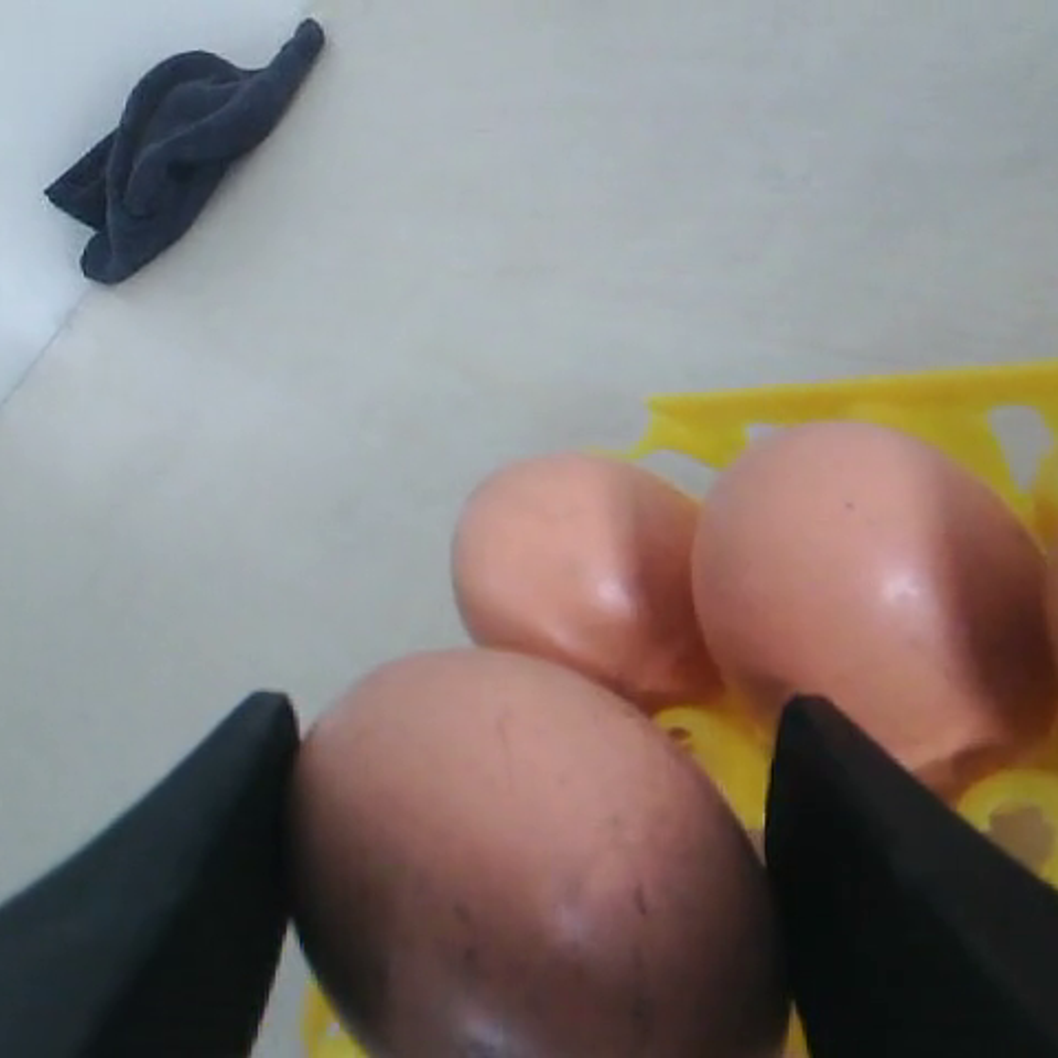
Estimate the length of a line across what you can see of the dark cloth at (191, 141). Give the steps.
True size ≈ 8.1 cm
Endpoints: (133, 91), (228, 173)
Size in pixels = √((228 - 133)² + (173 - 91)²) = 125 px
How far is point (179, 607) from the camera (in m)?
0.388
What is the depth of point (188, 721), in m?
0.341
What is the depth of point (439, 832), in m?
0.089
